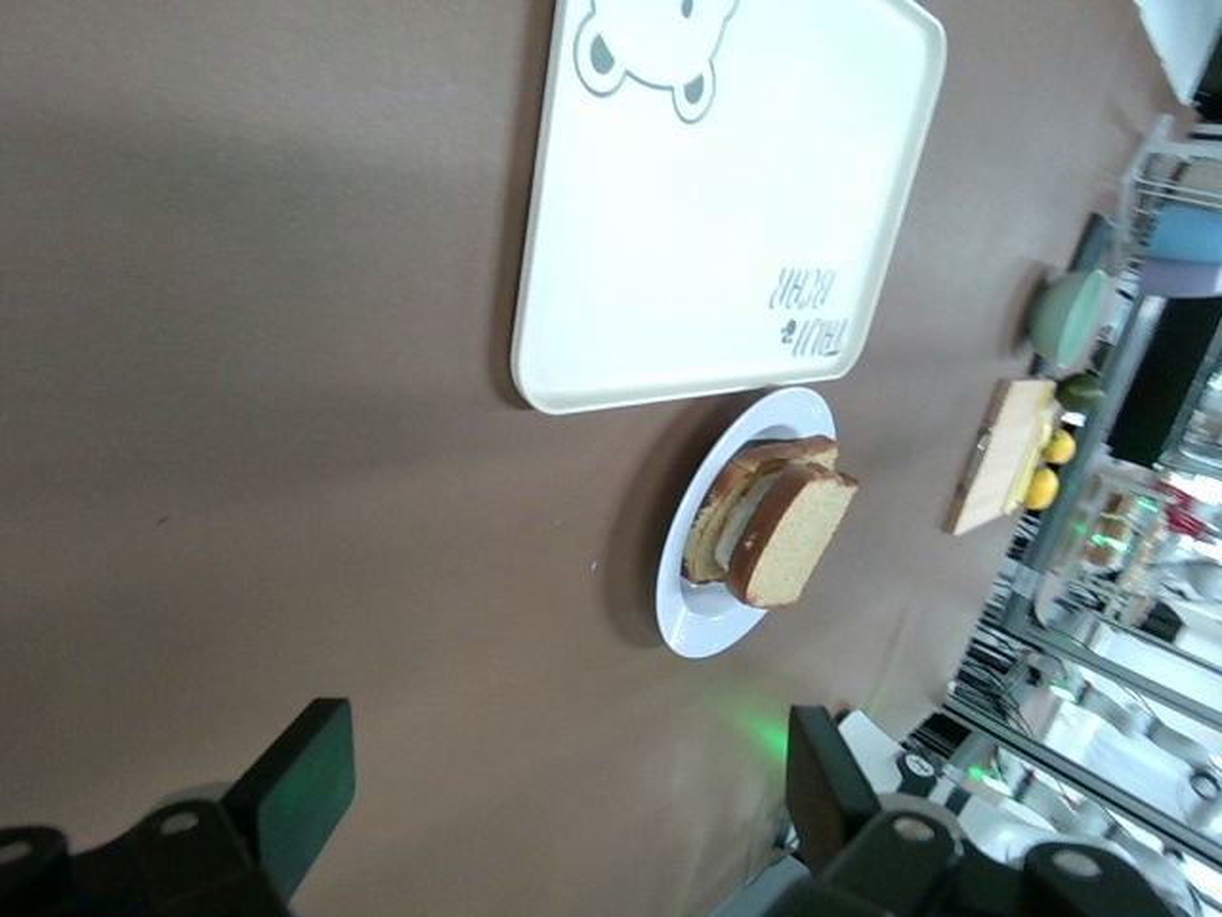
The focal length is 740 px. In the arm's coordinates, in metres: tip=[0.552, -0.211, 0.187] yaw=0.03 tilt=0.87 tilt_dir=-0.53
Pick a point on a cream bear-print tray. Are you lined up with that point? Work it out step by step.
Cream bear-print tray: pixel (732, 144)
Where the gripper would land, going straight down: (229, 462)
Gap right in the image ≈ 0.306 m
Gap up in the image ≈ 0.088 m
Image right, in the arm's axes = (cos(yaw), sin(yaw)) = (cos(0.03), sin(0.03)) = (1.000, 0.030)
Image up, in the arm's axes = (-sin(yaw), cos(yaw)) = (-0.030, 1.000)
Move = gap right × image right + gap up × image up = 0.306 × (1.000, 0.030) + 0.088 × (-0.030, 1.000) = (0.303, 0.097) m
New position = tip + move = (0.552, -0.211) + (0.303, 0.097) = (0.855, -0.114) m
Distance to move = √(0.303² + 0.097²) = 0.318 m
Lined up (within 0.02 m)? 0.318 ≥ 0.02, so no
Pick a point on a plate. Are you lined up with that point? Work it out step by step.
Plate: pixel (701, 619)
Where the gripper would land, going straight down: (229, 462)
Gap right in the image ≈ 0.278 m
Gap up in the image ≈ -0.241 m
Image right, in the arm's axes = (cos(yaw), sin(yaw)) = (cos(0.03), sin(0.03)) = (1.000, 0.030)
Image up, in the arm's axes = (-sin(yaw), cos(yaw)) = (-0.030, 1.000)
Move = gap right × image right + gap up × image up = 0.278 × (1.000, 0.030) + (-0.241) × (-0.030, 1.000) = (0.285, -0.233) m
New position = tip + move = (0.552, -0.211) + (0.285, -0.233) = (0.837, -0.444) m
Distance to move = √(0.285² + (-0.233)²) = 0.368 m
Lined up (within 0.02 m)? 0.368 ≥ 0.02, so no
